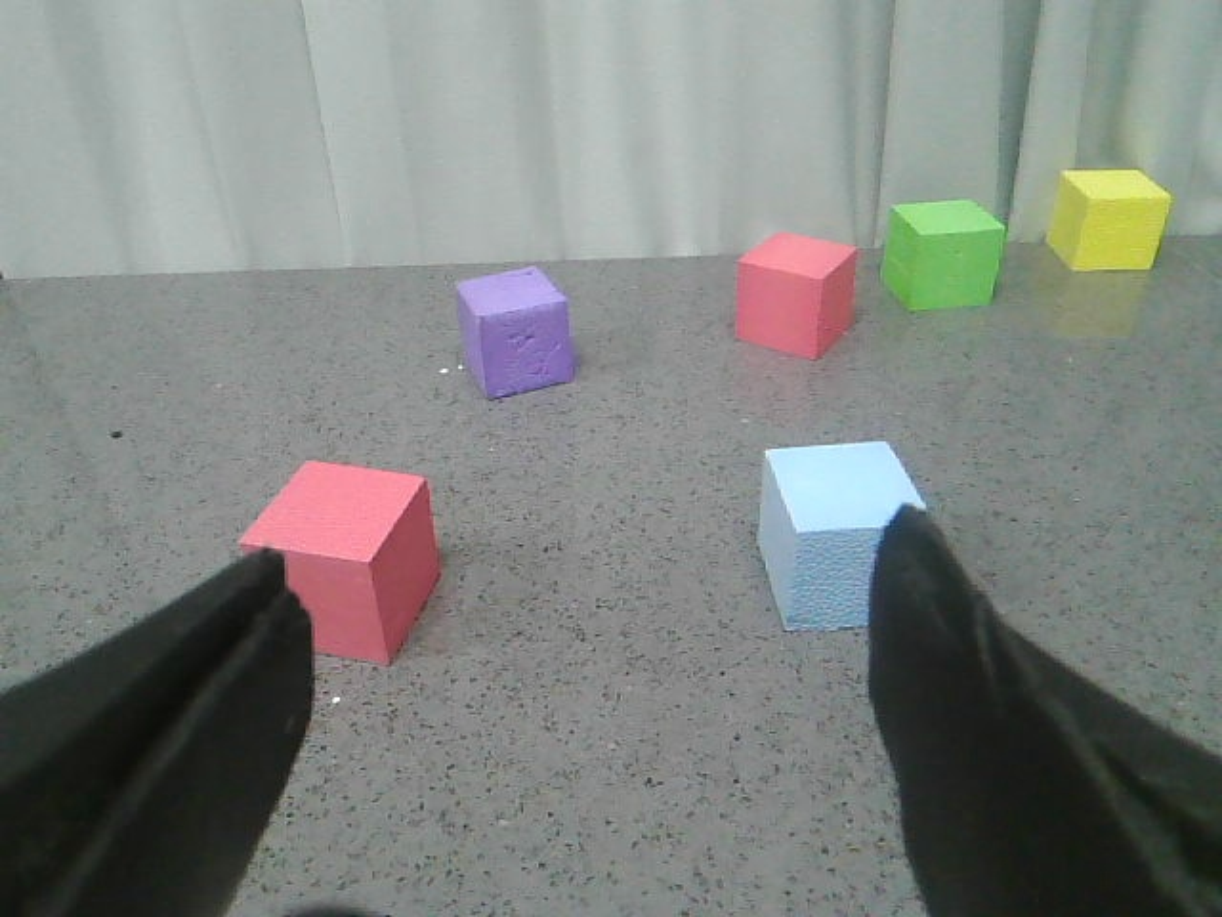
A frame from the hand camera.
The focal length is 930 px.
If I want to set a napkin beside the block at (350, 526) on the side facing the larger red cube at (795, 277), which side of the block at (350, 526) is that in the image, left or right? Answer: Right.
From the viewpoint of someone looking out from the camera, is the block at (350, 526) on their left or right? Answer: Left.
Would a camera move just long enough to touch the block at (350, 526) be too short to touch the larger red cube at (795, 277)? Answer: Yes.
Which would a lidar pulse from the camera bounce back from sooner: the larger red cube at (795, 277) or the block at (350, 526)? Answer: The block.
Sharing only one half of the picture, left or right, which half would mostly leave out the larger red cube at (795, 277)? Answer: Left.
